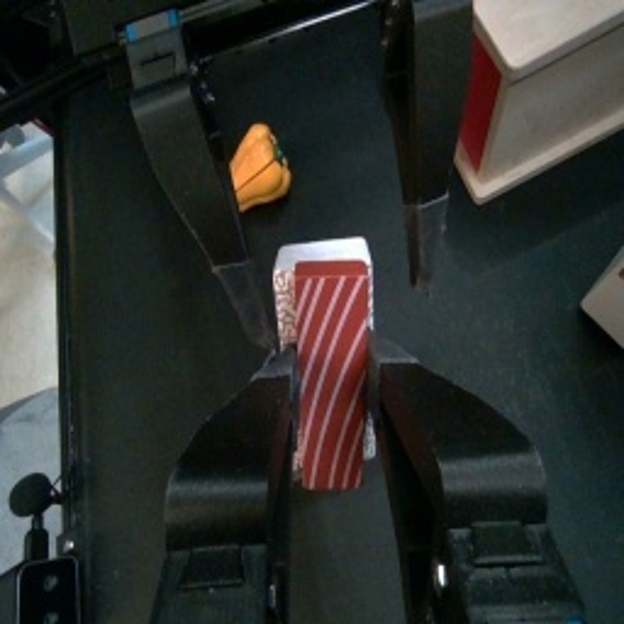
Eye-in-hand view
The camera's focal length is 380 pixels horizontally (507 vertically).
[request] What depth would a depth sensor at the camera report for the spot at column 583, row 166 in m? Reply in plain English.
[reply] The spot at column 583, row 166 is at a depth of 0.315 meters.
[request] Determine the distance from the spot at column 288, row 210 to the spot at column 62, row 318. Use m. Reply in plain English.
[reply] Taking depth into account, the spot at column 288, row 210 and the spot at column 62, row 318 are 0.234 meters apart.
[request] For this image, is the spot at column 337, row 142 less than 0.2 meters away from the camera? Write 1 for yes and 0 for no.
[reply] 0
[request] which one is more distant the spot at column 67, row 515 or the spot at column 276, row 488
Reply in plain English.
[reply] Ranking the spot at column 67, row 515 and the spot at column 276, row 488 by depth, the farther comes out as the spot at column 67, row 515.
